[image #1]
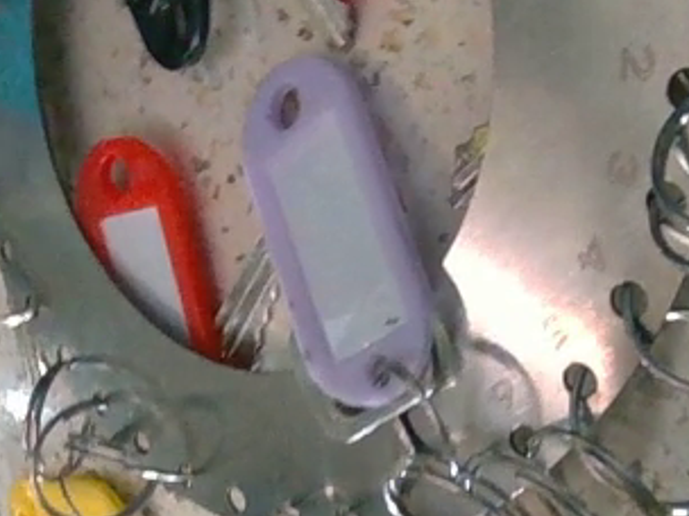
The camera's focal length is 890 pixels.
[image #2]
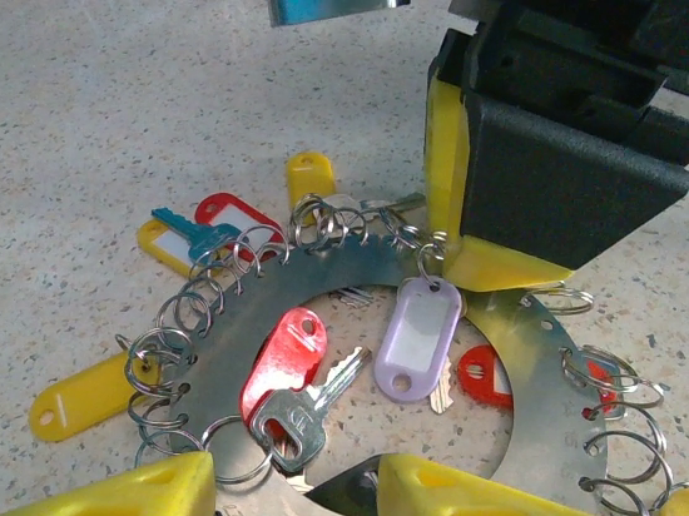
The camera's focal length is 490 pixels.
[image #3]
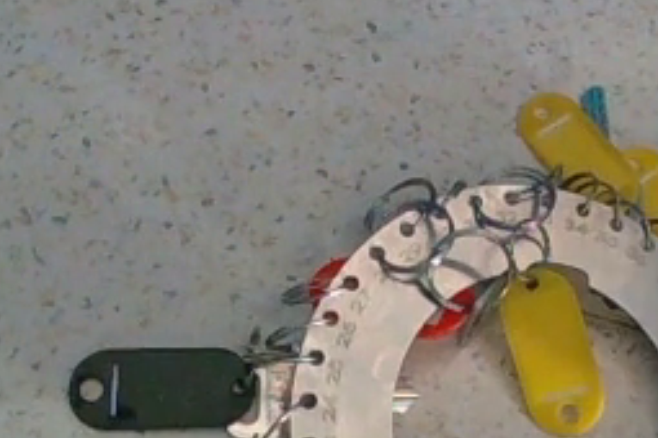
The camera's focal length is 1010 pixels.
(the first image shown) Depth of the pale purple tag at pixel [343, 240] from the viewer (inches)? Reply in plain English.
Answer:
The range from the camera to the pale purple tag at pixel [343, 240] is 4.6 inches.
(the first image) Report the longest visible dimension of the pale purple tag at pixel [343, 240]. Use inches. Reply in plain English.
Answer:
Along its longest axis, the pale purple tag at pixel [343, 240] measures 1.9 inches.
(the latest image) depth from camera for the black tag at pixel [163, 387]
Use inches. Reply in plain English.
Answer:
The z-distance from the camera to the black tag at pixel [163, 387] is 10.6 inches.
